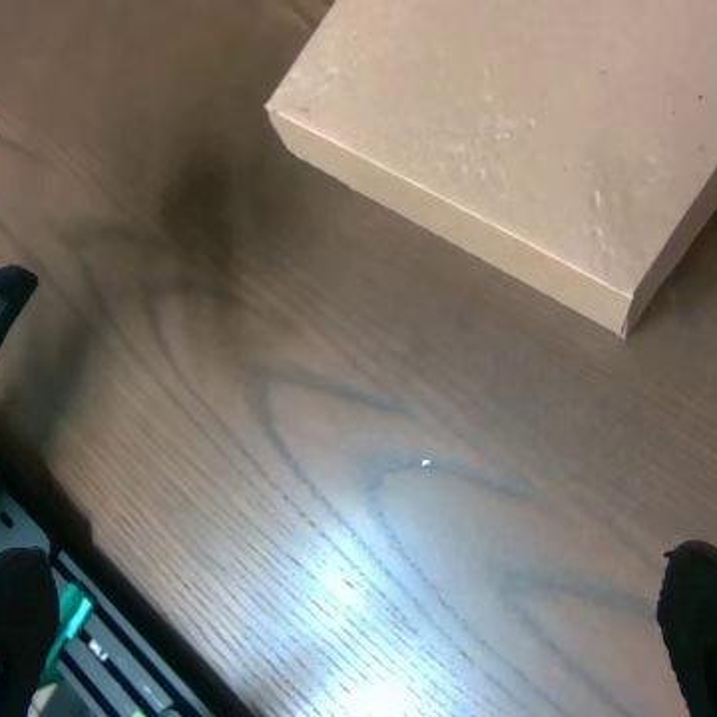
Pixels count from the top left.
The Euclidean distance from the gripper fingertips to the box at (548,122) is twenty-three centimetres.
